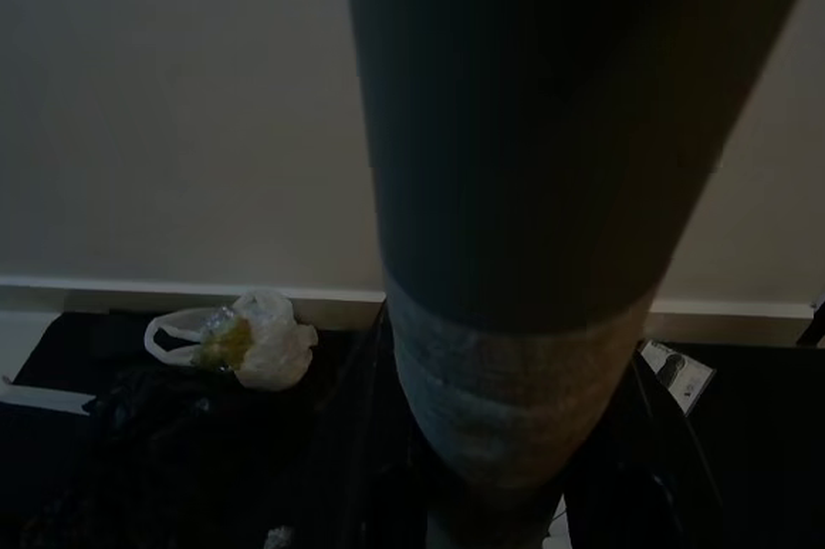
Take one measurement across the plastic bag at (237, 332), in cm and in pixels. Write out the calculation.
Real size ≈ 20.7 cm
Edges: (171, 313), (312, 354)
Size in the image = sqrt((312 - 171)^2 + (354 - 313)^2) = 147 px
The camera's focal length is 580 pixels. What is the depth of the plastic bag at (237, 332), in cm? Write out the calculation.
Distance = focal length * real size / size in the image = 580 * 20.7 / 147 = 81.7 cm
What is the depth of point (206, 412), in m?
0.700
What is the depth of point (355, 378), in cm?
7.1
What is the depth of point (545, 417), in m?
0.060
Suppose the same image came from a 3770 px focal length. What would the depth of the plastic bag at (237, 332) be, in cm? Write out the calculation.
Distance = focal length * real size / size in the image = 3770 * 20.7 / 147 = 530.9 cm
